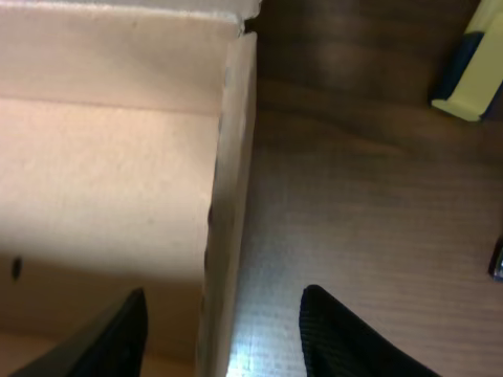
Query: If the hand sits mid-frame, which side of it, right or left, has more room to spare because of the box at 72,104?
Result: Right
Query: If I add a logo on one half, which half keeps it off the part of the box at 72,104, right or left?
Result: Right
